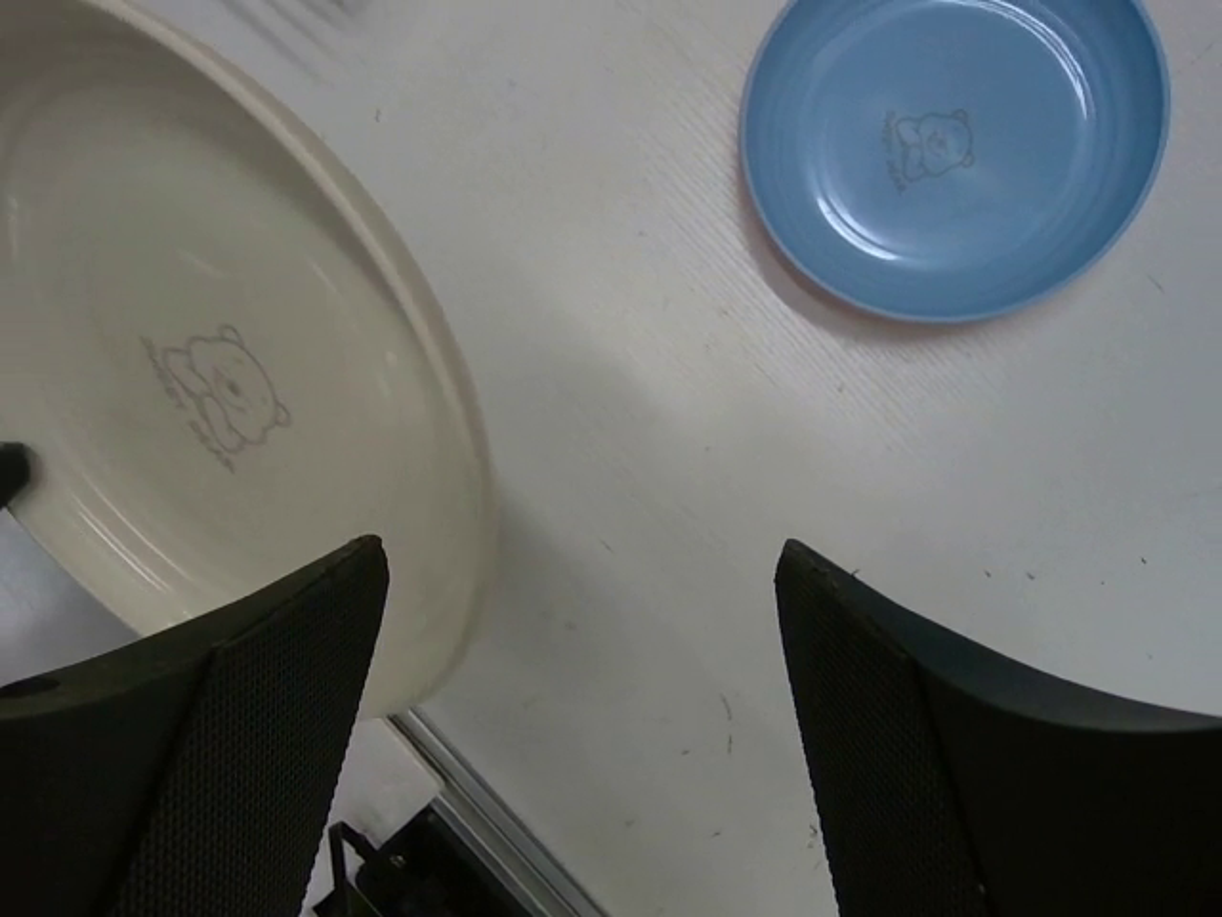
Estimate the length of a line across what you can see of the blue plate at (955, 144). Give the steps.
Real span ~ 19.7 cm
Edges: (743, 161), (1159, 161)
Span in the image = 1159 - 743 = 416 px
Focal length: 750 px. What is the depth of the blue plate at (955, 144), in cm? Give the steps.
Distance = focal length * real span / span in the image = 750 * 19.7 / 416 = 35.5 cm
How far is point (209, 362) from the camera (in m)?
0.199
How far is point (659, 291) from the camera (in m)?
0.424
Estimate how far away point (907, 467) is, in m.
0.407
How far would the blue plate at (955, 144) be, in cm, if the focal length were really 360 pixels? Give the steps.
Distance = focal length * real span / span in the image = 360 * 19.7 / 416 = 17.0 cm
